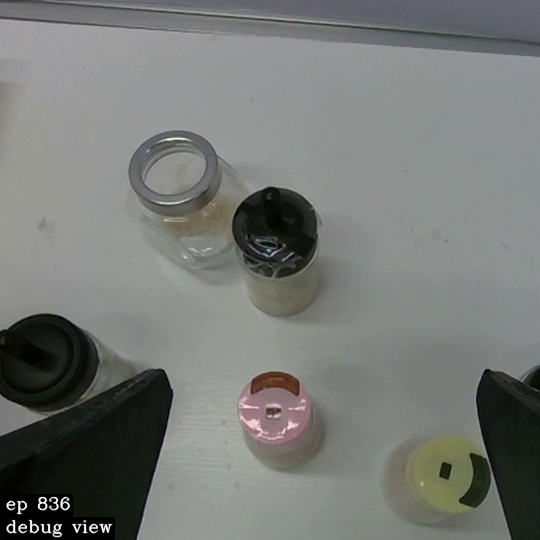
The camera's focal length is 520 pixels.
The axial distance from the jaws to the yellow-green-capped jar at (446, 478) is 4.4 centimetres.
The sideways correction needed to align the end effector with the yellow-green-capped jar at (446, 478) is 7.6 centimetres to the right.
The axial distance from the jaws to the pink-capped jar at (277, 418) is 7.6 centimetres.
